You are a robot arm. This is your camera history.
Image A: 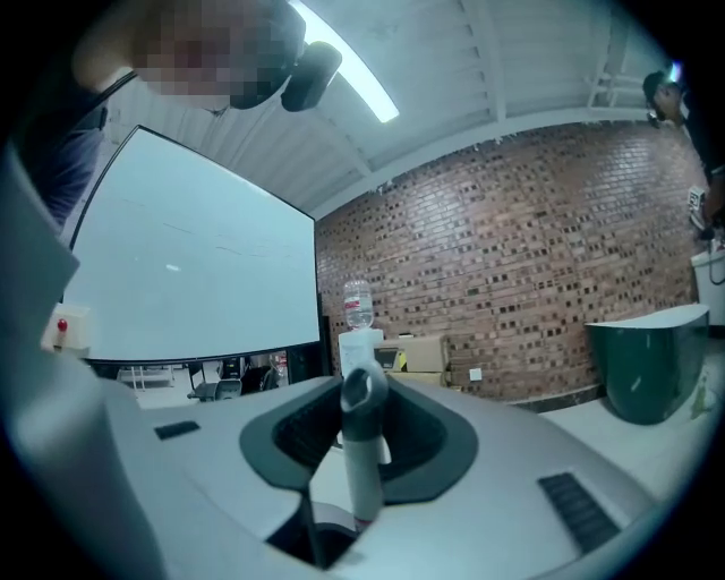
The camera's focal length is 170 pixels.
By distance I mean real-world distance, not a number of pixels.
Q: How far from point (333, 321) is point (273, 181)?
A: 7.0 ft
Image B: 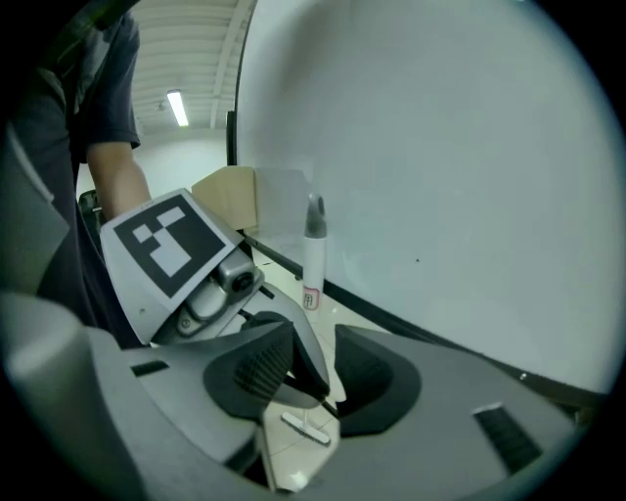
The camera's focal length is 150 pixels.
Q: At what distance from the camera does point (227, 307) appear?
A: 0.3 ft
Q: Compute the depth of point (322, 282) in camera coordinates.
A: 0.5 ft
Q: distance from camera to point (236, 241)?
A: 0.3 ft
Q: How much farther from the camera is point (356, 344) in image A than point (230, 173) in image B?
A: 3.8 ft
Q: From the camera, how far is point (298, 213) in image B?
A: 0.5 ft
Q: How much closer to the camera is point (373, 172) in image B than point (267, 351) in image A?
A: 2.1 ft
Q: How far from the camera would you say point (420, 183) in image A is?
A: 5.1 ft
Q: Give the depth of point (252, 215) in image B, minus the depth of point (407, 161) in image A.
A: -4.6 ft
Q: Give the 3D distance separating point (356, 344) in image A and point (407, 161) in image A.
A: 6.7 ft
